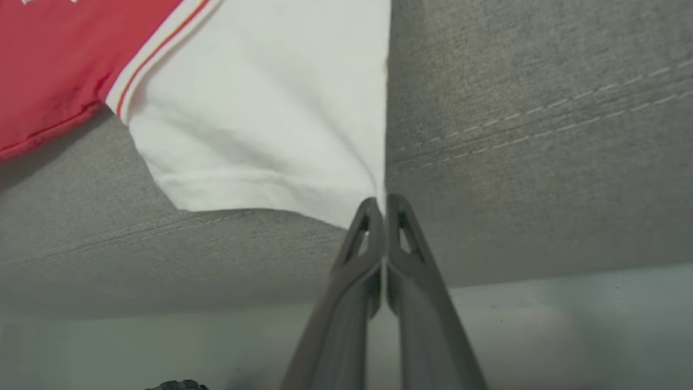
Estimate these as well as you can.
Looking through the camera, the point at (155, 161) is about 15.2cm away.
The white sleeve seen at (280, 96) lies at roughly 12.3cm from the camera.
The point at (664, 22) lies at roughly 8.2cm from the camera.
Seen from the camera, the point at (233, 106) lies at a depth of 13.2cm.
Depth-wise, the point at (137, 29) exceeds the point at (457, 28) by 5.5cm.
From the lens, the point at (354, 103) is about 11.0cm away.
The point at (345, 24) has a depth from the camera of 11.4cm.
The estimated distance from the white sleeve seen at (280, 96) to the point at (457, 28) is 6.0cm.
